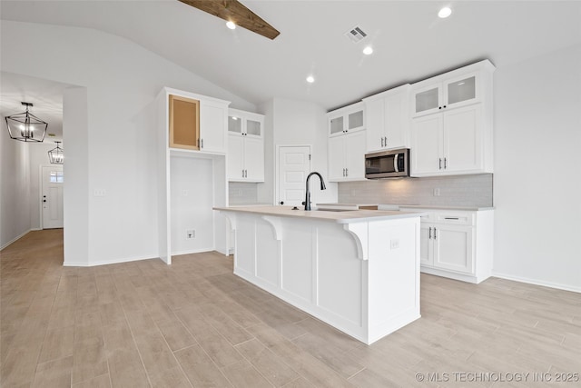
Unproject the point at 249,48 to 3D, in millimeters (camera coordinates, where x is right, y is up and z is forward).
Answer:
(-622, 2189, 4078)

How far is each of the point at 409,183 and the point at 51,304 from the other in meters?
4.79

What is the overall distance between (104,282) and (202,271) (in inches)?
45.9

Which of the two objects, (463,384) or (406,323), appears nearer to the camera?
(463,384)

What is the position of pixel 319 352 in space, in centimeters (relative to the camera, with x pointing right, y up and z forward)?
(19, -105, 181)

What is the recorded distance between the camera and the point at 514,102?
10.9 ft

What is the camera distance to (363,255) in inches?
73.7

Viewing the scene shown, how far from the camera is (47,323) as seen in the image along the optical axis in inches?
89.6

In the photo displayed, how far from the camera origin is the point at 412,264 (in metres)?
2.26

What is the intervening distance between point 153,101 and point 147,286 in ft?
10.2

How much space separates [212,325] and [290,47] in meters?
3.63

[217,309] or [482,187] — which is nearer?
[217,309]

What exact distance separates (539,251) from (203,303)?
3.81m

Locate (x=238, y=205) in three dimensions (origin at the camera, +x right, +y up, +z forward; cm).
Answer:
(-97, -22, 504)

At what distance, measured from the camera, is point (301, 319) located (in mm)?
2293

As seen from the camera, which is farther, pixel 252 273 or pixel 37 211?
pixel 37 211

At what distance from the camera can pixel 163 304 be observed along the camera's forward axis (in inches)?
105

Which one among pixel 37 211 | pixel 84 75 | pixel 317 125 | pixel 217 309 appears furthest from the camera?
pixel 37 211

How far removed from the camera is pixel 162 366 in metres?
1.69

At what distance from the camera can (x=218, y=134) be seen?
4.63 m

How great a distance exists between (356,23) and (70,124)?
436 centimetres

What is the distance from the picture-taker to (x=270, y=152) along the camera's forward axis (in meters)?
5.29

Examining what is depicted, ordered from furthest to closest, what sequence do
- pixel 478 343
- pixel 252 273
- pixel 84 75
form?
pixel 84 75, pixel 252 273, pixel 478 343
